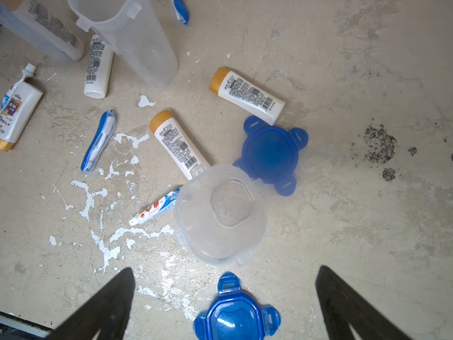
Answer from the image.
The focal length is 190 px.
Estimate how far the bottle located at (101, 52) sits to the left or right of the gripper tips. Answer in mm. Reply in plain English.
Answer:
Maybe 214 millimetres left.
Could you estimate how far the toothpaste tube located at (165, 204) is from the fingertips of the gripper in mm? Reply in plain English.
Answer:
Looks like 223 millimetres.
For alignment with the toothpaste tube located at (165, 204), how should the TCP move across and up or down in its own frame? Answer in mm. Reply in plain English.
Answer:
Move 93 millimetres left and 92 millimetres down.
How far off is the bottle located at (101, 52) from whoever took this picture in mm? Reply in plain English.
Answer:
Roughly 329 millimetres from the viewpoint.
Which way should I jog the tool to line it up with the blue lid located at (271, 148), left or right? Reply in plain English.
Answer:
Right!
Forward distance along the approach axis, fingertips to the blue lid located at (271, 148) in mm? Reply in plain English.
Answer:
Looks like 219 millimetres.
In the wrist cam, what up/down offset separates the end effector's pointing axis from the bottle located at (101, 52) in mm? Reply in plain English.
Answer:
109 millimetres up.
